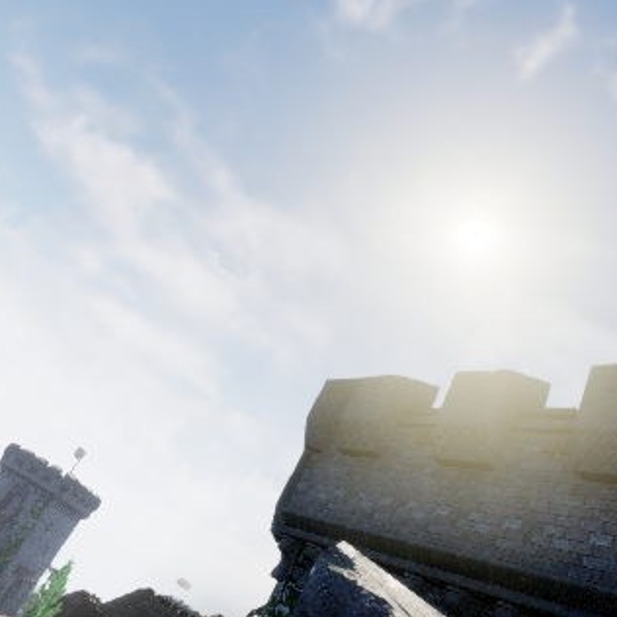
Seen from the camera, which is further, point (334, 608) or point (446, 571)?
point (446, 571)

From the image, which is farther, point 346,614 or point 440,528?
point 440,528

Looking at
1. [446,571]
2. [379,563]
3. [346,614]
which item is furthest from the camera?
[379,563]

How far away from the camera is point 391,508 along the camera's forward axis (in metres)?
12.4

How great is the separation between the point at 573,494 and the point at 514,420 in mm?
1995

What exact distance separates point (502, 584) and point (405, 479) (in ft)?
10.3

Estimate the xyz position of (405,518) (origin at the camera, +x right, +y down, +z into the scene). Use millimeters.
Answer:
(1856, 3849, 12001)

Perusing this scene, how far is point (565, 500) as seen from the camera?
9.76m

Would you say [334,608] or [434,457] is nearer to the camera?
[334,608]

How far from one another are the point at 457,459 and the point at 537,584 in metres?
2.66

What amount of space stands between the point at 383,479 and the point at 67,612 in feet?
195

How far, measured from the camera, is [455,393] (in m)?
12.3

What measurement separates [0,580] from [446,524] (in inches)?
3496

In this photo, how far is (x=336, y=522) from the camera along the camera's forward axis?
13263mm

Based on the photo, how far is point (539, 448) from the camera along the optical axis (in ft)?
35.1

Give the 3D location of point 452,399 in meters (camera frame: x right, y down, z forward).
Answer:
(2.85, 1.72, 12.31)

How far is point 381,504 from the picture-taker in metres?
12.7

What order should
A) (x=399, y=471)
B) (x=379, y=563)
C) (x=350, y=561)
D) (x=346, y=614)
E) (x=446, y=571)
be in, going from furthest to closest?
(x=399, y=471) > (x=379, y=563) > (x=446, y=571) > (x=350, y=561) > (x=346, y=614)

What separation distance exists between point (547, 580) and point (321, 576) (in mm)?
9206

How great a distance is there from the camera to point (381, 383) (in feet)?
47.3

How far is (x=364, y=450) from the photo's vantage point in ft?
45.1

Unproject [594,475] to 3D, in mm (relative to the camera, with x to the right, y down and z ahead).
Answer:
(4296, 2444, 9397)

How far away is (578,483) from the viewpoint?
384 inches
